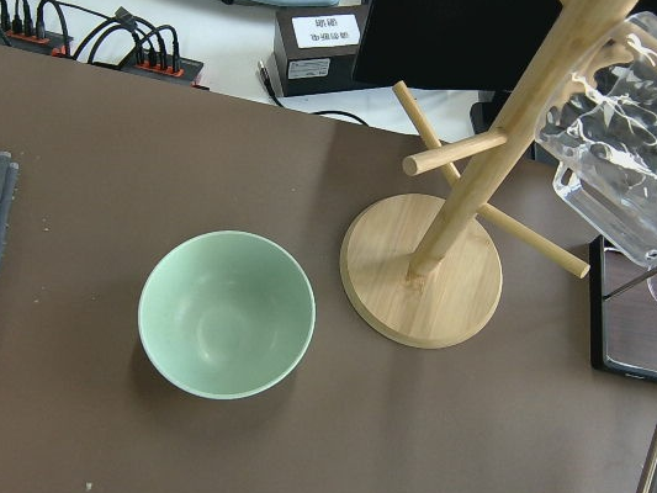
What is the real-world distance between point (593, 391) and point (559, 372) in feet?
0.107

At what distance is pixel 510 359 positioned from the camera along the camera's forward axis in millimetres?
511

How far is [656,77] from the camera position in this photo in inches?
9.71

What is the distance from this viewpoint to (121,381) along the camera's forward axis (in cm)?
45.9

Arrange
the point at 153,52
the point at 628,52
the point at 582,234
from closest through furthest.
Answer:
the point at 628,52
the point at 582,234
the point at 153,52

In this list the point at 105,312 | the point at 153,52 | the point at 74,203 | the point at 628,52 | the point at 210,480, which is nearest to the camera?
the point at 628,52

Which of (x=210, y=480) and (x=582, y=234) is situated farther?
(x=582, y=234)

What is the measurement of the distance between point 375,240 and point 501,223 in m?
0.152

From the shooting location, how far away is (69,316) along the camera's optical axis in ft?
1.561

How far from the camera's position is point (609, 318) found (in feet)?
1.726

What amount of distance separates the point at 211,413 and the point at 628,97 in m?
0.364

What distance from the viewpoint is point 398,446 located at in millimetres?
467

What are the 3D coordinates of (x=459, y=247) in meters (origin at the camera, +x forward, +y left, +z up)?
(0.537, -0.122, 0.000)

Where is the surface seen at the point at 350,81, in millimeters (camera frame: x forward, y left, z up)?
(728, -28, 212)

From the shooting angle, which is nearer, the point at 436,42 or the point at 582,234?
the point at 436,42

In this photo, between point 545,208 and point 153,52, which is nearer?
point 545,208

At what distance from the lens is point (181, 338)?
460 mm

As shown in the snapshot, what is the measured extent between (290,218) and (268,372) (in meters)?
0.162

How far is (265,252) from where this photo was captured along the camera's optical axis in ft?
1.532

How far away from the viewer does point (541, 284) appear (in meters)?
0.546

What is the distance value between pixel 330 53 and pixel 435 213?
260 mm

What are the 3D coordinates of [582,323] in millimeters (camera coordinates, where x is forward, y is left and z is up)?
(534, -233, -71)

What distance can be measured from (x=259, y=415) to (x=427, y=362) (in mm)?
150
